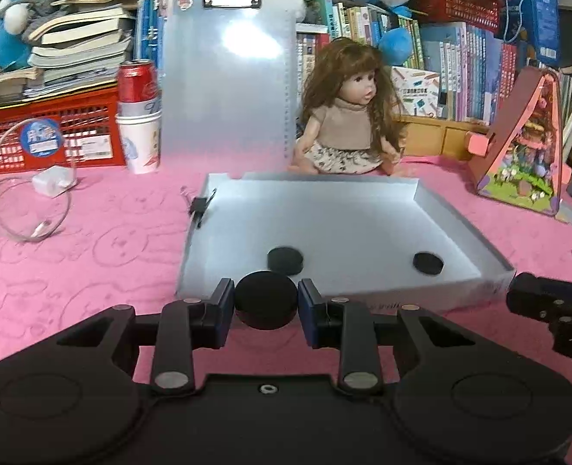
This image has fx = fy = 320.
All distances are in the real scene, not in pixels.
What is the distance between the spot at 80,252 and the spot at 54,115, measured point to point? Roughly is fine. 0.35 metres.
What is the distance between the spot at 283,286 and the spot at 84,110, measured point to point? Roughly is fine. 0.53 metres.
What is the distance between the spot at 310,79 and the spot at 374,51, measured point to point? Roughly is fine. 0.12 metres.
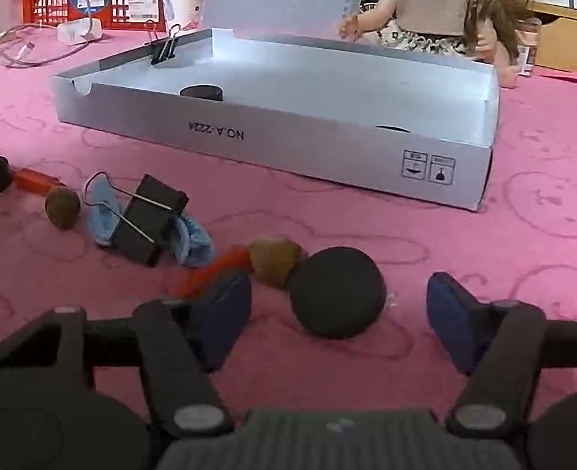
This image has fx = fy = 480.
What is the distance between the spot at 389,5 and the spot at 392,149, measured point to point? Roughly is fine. 0.37 metres.
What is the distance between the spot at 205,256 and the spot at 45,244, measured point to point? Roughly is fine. 0.08 metres.
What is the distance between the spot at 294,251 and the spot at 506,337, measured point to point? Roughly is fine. 0.11 metres.
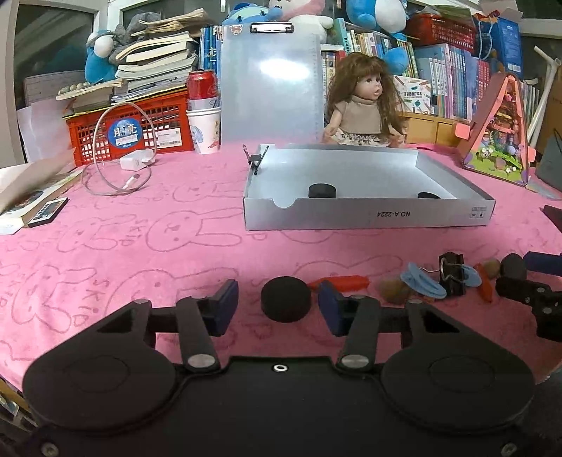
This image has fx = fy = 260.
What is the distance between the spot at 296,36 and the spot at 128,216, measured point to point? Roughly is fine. 0.51 metres.
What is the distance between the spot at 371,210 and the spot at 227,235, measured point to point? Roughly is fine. 0.14 metres.
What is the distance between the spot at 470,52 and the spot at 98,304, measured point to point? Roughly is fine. 1.01 metres.
